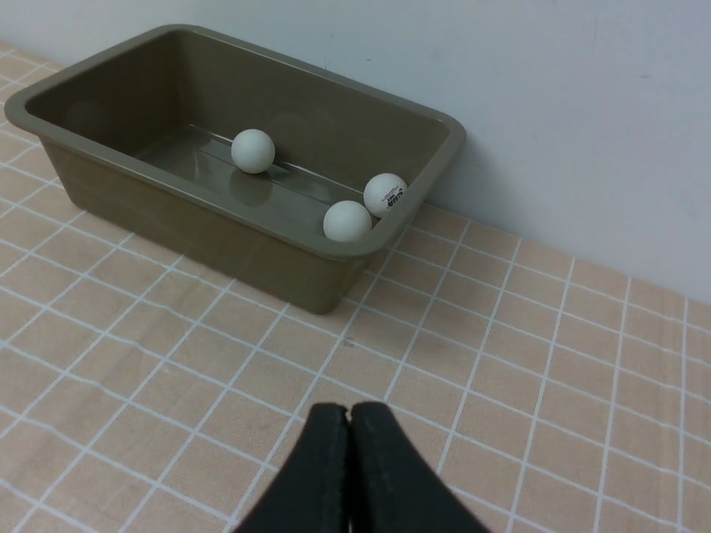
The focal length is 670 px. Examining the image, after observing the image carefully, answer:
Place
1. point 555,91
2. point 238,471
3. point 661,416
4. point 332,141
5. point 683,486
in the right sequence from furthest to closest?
1. point 332,141
2. point 555,91
3. point 661,416
4. point 683,486
5. point 238,471

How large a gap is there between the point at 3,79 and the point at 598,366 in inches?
25.34

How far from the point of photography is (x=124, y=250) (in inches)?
20.65

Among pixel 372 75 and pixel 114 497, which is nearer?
pixel 114 497

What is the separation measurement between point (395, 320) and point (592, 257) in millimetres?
212

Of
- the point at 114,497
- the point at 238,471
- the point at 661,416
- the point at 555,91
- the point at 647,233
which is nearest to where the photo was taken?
the point at 114,497

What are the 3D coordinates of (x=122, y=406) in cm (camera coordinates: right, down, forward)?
(-14.6, 8.7, 41.4)

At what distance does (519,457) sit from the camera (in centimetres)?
43.4

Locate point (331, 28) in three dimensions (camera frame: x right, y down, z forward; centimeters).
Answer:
(-2.1, -20.7, 58.9)

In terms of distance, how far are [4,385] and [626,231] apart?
1.616ft

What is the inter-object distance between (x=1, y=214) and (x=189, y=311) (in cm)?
18.7

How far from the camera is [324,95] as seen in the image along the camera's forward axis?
602mm

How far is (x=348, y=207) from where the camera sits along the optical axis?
0.547m

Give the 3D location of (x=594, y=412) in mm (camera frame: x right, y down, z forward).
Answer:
(165, 102, 474)

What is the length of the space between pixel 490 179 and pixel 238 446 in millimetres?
336

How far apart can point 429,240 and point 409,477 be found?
1.697 ft

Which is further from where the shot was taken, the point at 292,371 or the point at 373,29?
the point at 373,29

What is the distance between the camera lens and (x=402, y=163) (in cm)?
60.2

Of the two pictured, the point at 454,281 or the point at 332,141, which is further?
the point at 332,141

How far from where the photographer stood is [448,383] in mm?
472

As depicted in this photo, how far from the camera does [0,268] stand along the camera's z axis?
1.601ft

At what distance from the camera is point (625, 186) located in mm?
564

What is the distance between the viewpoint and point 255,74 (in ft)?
2.032
